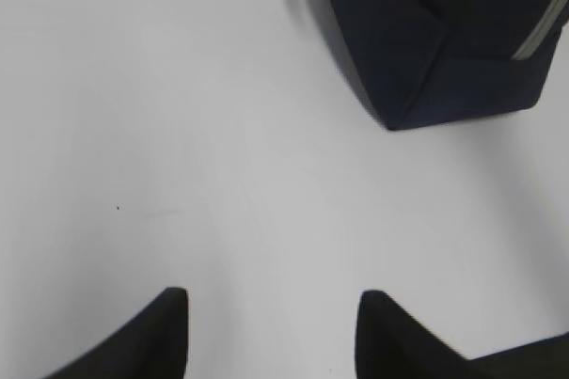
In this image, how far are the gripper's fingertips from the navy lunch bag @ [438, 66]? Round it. approximately 26 cm
